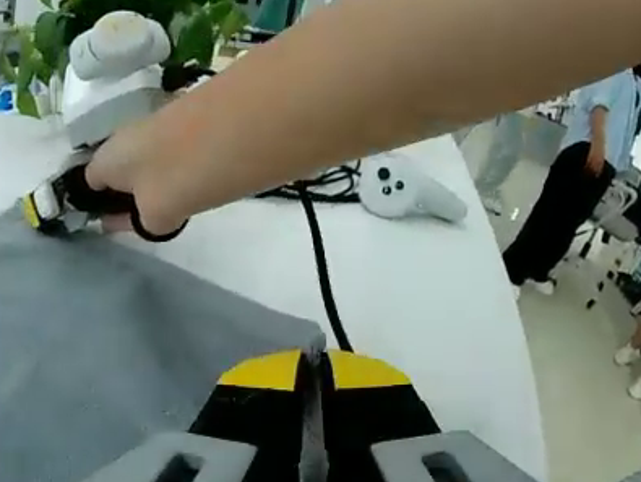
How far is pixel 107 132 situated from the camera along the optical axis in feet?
0.53

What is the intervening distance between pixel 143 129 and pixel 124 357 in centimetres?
12.2

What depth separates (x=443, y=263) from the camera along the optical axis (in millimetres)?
326

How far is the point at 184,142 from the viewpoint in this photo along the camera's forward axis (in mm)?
135

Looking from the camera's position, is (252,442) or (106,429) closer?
(252,442)

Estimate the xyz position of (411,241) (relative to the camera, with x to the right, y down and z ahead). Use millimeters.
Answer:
(94, 1, 351)

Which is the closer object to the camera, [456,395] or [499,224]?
[456,395]

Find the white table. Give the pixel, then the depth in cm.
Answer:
(421, 288), 28.6 cm

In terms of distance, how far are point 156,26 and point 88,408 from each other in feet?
0.69

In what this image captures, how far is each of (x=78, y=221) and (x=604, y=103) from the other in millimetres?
1731

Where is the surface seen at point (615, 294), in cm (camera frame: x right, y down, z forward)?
(206.0, 46.8, 174.2)

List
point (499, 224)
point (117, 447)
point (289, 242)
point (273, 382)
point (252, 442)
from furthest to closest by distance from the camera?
1. point (499, 224)
2. point (289, 242)
3. point (117, 447)
4. point (273, 382)
5. point (252, 442)

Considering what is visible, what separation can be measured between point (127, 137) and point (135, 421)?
143mm

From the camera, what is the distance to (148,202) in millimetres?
156

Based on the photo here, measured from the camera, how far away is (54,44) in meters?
0.29

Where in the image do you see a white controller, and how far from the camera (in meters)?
(412,190), 0.368 meters

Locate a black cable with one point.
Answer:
(320, 257)

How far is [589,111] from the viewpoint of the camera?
1108mm

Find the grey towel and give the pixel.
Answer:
(31,369)

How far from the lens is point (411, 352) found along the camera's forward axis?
8.79 inches

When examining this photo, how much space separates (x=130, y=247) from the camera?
0.24 meters
